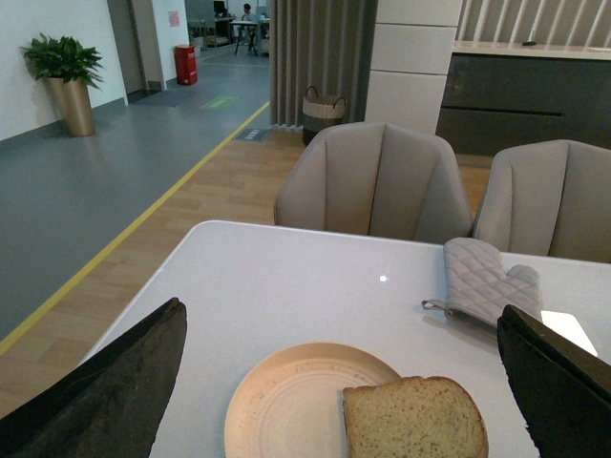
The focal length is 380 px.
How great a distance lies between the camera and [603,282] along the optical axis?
689mm

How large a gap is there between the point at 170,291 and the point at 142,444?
0.593 metres

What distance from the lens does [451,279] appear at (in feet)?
2.096

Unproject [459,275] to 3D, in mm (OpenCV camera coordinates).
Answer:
(263, 70, 646)

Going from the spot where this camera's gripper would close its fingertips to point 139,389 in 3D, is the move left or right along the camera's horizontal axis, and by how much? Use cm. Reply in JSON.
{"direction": "left", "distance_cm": 4.3}

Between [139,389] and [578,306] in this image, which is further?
[578,306]

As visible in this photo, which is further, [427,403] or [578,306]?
[578,306]

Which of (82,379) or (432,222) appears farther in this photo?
(432,222)

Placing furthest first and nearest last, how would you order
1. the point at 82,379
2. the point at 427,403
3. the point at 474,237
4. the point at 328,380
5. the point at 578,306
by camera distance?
the point at 474,237 → the point at 578,306 → the point at 328,380 → the point at 427,403 → the point at 82,379

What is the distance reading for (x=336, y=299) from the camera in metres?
0.636

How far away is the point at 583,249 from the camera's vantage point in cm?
85.8

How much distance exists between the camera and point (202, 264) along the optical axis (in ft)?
2.343

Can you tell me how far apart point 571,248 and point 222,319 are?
0.793 meters

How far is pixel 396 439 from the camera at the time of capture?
0.385m

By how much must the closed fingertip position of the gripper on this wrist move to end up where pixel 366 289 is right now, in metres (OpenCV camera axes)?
(0.096, 0.074, 0.555)

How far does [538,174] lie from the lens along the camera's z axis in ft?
2.734

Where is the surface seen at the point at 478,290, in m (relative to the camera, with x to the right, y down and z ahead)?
(0.279, 0.091, 0.610)

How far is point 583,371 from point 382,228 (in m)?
0.878

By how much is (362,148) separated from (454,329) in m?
0.468

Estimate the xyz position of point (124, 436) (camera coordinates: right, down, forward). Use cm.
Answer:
(-3.5, 3.9, 7.3)

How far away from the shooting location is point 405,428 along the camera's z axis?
0.390 m

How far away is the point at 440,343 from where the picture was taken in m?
0.547

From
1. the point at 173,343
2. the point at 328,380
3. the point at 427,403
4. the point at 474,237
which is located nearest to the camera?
the point at 173,343

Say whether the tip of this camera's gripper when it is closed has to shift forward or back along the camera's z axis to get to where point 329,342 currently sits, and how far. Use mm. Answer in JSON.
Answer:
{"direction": "forward", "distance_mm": 396}

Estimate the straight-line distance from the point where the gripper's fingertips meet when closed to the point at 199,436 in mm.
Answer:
399

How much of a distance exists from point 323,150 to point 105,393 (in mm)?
847

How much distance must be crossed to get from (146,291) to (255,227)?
0.925 ft
